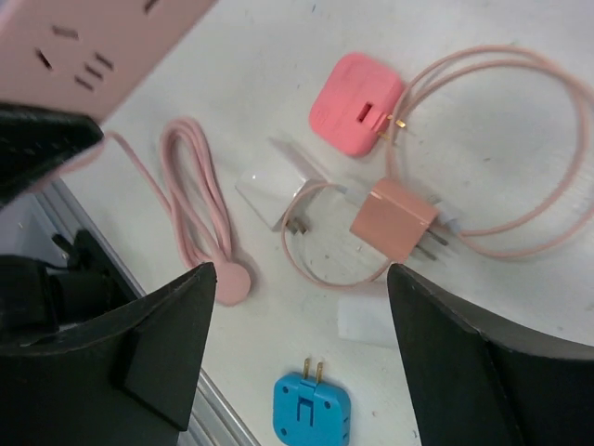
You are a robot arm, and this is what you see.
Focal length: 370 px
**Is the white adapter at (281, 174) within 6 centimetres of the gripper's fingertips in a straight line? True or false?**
false

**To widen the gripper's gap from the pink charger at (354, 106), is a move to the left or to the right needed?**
left

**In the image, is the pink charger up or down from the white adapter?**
up

